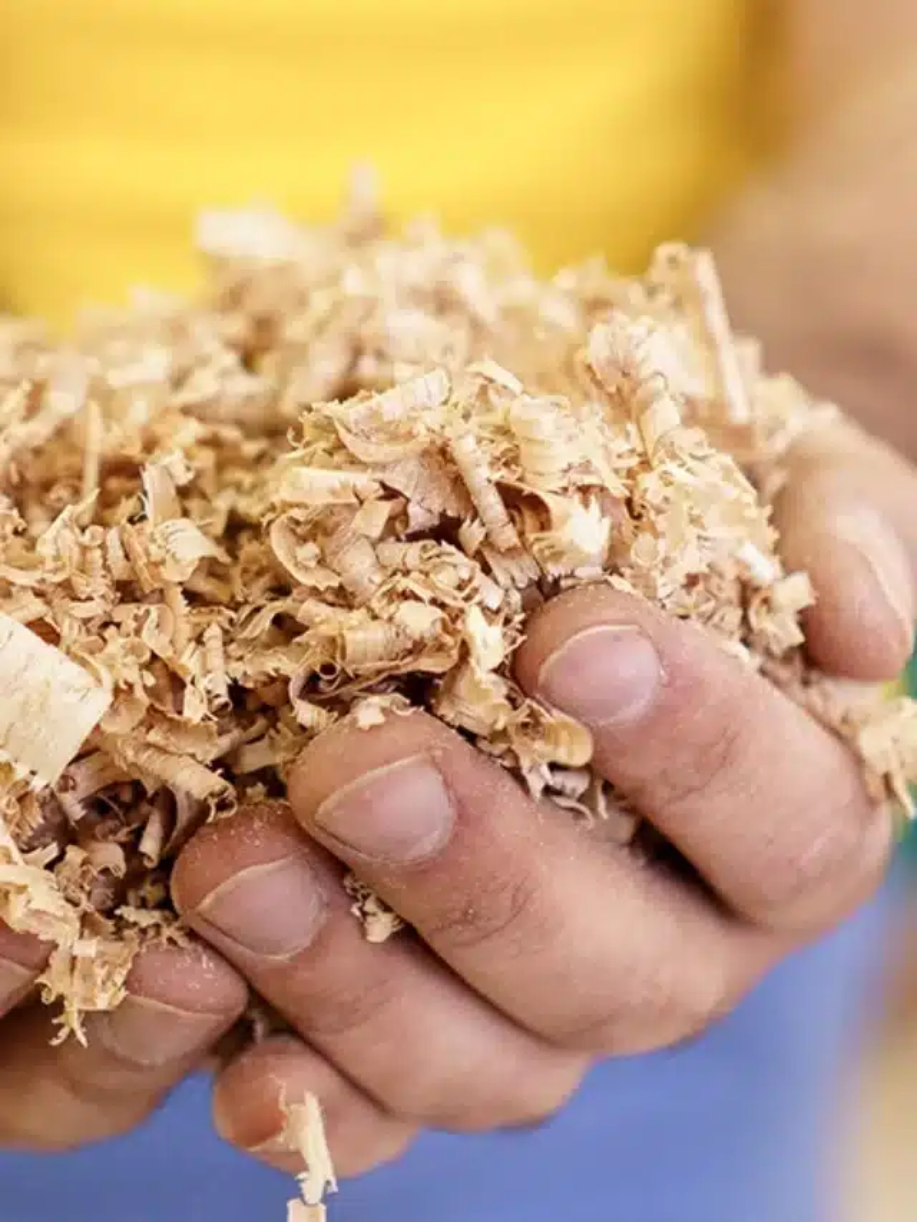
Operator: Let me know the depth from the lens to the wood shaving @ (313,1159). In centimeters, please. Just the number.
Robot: 24.1
